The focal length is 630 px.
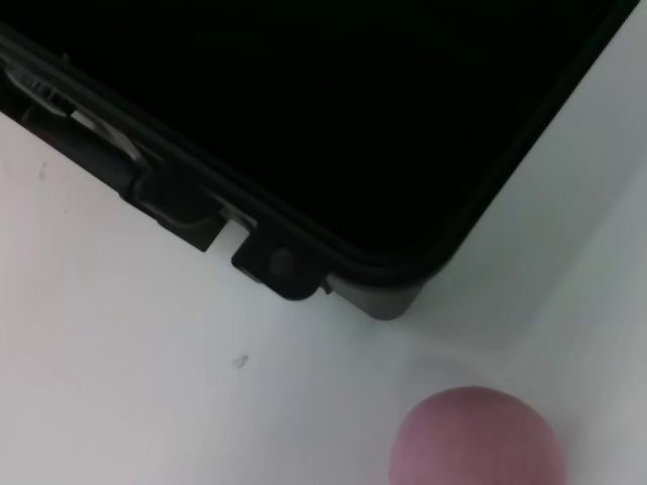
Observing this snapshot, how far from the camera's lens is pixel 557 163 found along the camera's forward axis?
23.5cm

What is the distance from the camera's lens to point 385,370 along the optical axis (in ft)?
0.735

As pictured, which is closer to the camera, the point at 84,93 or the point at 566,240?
the point at 84,93

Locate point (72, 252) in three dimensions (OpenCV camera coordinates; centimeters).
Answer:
(-9.3, 0.6, 25.2)

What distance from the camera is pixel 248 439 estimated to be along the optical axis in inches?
8.79

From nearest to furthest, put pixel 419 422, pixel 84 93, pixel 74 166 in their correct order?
pixel 84 93, pixel 419 422, pixel 74 166

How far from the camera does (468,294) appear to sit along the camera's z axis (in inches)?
8.96

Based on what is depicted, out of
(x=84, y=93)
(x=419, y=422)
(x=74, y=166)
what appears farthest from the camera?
(x=74, y=166)

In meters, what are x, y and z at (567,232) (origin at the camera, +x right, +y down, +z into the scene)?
(0.095, -0.001, 0.230)

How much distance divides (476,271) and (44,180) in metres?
0.178

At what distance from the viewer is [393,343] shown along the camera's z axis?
0.740 ft

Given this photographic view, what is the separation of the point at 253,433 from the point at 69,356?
7.7 centimetres

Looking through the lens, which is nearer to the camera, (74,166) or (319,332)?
(319,332)

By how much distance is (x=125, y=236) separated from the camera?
0.821ft

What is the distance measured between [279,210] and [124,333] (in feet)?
0.404

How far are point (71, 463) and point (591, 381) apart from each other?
0.186 metres

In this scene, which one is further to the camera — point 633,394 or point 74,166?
point 74,166

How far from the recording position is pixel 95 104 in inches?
6.36

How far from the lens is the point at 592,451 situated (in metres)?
0.215

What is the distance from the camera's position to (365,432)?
22.0 centimetres

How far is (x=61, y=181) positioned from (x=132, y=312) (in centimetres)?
6.7

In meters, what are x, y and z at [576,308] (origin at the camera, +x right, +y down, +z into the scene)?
(0.096, 0.026, 0.224)
